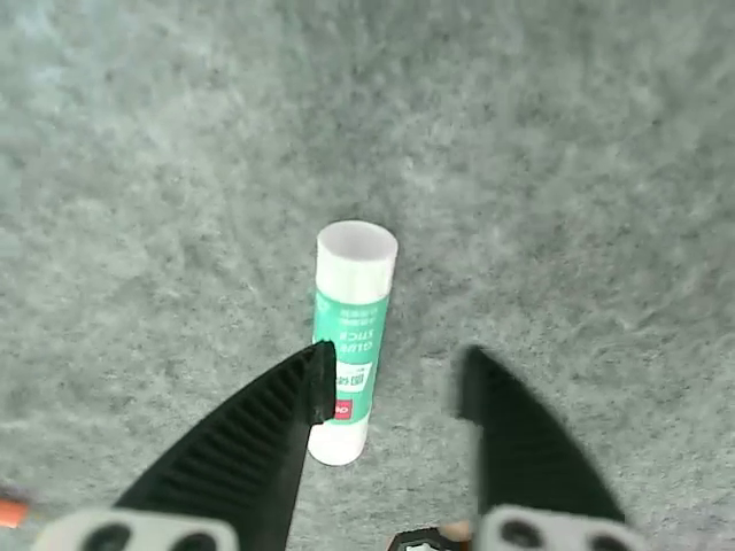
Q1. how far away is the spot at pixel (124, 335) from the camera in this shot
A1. 15.6 cm

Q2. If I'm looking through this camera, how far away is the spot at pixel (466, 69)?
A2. 11.6 cm

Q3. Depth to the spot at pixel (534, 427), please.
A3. 9.9 cm

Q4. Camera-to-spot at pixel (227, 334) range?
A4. 15.8 cm

